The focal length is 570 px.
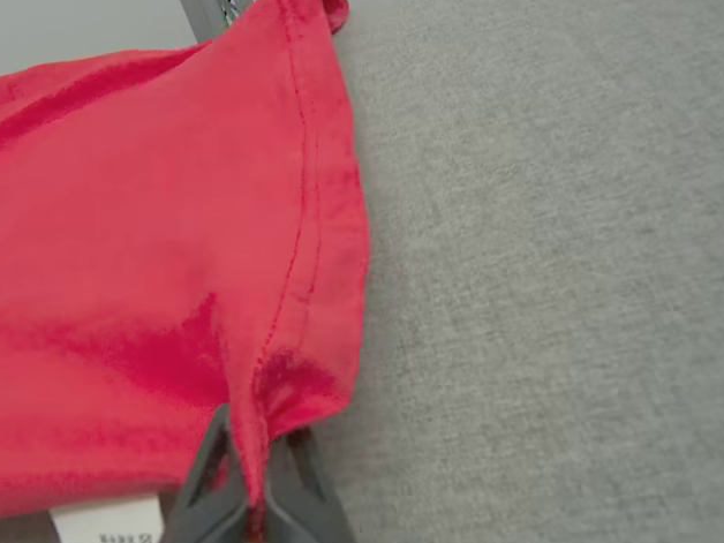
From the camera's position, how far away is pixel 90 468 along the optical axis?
0.114m

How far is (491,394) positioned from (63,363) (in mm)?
110

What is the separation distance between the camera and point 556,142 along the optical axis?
18.6 centimetres

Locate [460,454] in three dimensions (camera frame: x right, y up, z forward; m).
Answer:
(0.020, -0.037, 0.117)

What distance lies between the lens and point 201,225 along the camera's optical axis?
176mm

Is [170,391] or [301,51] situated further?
[301,51]

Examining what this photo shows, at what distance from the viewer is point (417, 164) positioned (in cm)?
19.1

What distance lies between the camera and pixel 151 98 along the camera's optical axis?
25.1 cm

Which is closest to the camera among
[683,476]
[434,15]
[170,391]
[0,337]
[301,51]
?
[683,476]

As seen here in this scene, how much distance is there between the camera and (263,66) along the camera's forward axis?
0.244 metres

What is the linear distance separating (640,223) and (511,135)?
0.172 ft

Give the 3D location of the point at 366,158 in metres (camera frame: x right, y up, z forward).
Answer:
(0.000, 0.037, 0.201)

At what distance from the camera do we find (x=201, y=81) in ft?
0.822

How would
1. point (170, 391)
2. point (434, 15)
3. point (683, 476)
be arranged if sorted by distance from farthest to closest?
point (434, 15)
point (170, 391)
point (683, 476)

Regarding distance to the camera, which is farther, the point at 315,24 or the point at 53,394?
the point at 315,24

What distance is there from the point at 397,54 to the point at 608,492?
19.7 centimetres

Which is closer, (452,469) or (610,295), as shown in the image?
(452,469)

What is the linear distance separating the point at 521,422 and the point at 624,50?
0.151m

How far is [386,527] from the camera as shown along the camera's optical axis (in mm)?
108

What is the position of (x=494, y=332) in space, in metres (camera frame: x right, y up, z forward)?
(0.029, -0.014, 0.138)

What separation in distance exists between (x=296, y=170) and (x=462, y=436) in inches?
4.16

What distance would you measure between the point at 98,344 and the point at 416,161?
11.2 centimetres

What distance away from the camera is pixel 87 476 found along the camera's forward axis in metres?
0.112
